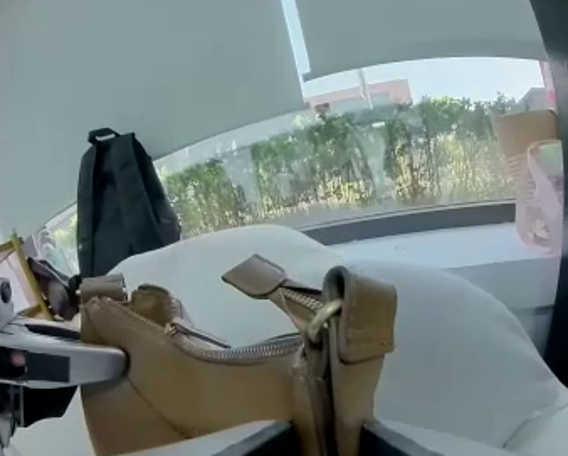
the surface at x=311, y=81 to the surface at x=390, y=206 dist (centimetres) ... 38.2
camera range to the surface at x=377, y=123 (centimetres) ... 67.2
depth reading for the surface at x=439, y=266 (centimetres) ... 34.4
more distant: the surface at x=550, y=323 or the surface at x=523, y=143 ... surface at x=523, y=143
the surface at x=409, y=291 or the surface at x=311, y=81 nearer camera ... surface at x=409, y=291
